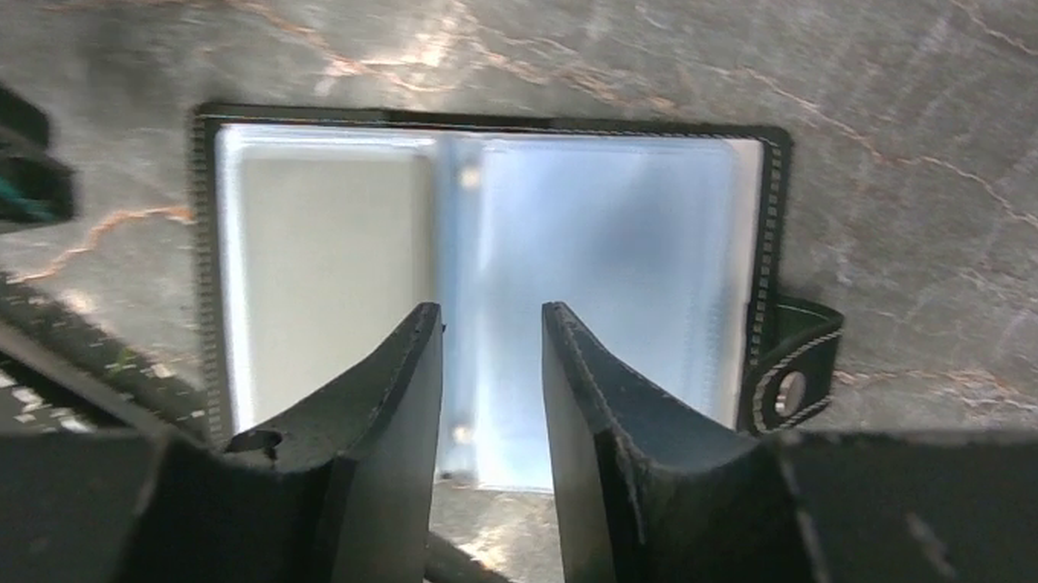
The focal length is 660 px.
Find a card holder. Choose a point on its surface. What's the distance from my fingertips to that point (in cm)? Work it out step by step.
Where the fingertips would meet: pixel (492, 316), depth ≈ 14.9 cm
Card holder: pixel (377, 211), depth ≈ 18.0 cm
Ahead = object depth - fingertip depth = 18.0 - 14.9 = 3.1 cm
Right of the fingertips ≈ -3.1 cm
Down from the fingertips ≈ -2.5 cm
Distance = sqrt(ahead^2 + right^2 + down^2) = sqrt(3.1^2 + (-3.1)^2 + (-2.5)^2) = 5.0 cm
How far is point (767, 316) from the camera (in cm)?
16.6
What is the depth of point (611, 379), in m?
0.097
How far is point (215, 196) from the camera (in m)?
0.189
